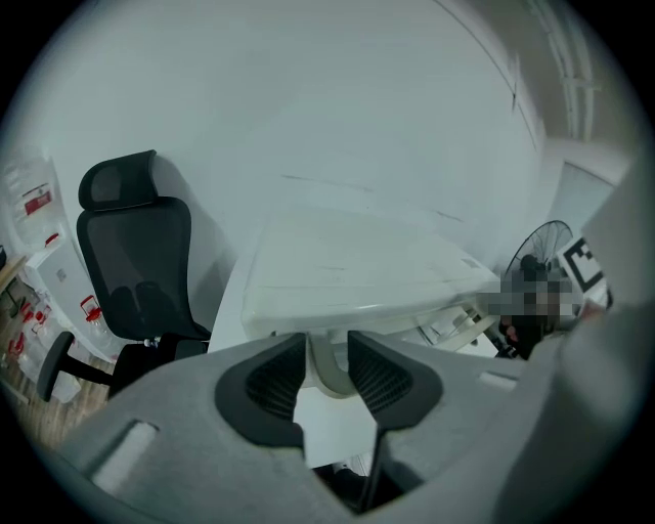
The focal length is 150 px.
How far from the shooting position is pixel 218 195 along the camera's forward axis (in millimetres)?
420

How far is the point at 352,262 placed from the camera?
143mm

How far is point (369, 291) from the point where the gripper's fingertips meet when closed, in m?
0.040

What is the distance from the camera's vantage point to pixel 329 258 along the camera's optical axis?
0.141 metres

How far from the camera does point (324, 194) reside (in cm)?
50.8

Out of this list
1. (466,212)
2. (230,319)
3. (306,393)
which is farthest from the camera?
(466,212)

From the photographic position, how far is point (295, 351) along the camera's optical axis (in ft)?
0.297

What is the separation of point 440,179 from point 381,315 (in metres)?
0.771

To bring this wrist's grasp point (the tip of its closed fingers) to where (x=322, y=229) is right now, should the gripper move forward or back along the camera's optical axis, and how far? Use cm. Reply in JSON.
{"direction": "forward", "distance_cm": 7.4}

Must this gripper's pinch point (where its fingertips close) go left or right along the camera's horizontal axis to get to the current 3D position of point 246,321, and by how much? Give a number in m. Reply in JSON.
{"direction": "left", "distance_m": 0.066}

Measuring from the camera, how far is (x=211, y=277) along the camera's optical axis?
0.560 meters

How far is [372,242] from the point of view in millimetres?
184

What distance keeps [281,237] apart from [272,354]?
108 mm

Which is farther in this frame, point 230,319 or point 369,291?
point 230,319

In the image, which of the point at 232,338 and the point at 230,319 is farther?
the point at 230,319

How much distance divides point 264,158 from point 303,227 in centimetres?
37.9

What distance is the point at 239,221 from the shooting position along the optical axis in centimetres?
48.2

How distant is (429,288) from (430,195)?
2.217ft

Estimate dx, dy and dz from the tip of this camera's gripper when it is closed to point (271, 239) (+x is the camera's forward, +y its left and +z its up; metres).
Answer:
(0.038, 0.062, 0.071)

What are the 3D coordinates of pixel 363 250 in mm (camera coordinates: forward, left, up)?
(160, -40, 8)

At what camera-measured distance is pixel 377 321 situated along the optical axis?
119mm

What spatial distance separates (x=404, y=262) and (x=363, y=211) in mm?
459

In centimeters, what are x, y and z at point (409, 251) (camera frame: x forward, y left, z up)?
(18.7, -10.9, 0.8)

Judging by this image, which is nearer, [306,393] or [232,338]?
[306,393]

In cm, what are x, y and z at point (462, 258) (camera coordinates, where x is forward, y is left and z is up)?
(21.7, -23.6, -0.1)

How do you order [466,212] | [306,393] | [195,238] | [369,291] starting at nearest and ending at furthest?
[369,291], [306,393], [195,238], [466,212]

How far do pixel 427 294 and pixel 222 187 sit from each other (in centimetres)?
56.8
